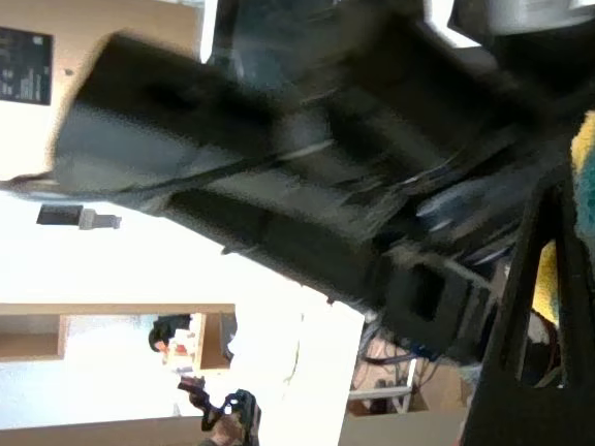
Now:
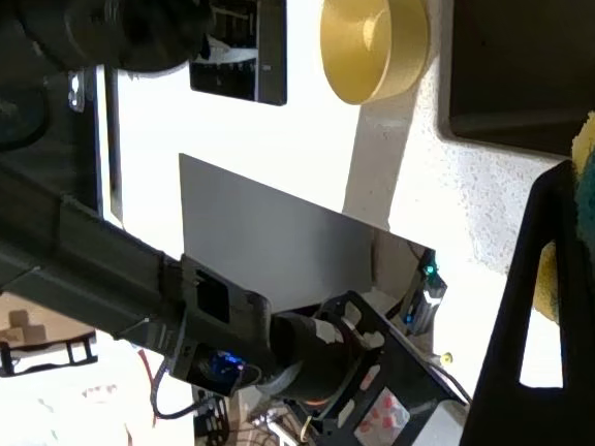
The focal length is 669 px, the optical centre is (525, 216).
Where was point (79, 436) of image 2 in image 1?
[260, 302]
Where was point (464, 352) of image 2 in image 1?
out of view
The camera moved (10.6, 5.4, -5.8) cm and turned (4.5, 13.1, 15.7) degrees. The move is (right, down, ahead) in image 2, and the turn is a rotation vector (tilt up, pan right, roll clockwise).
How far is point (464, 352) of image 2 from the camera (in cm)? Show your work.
Match in image 1: out of view, so can't triangulate
Depth by eye ≈ 197.2 cm
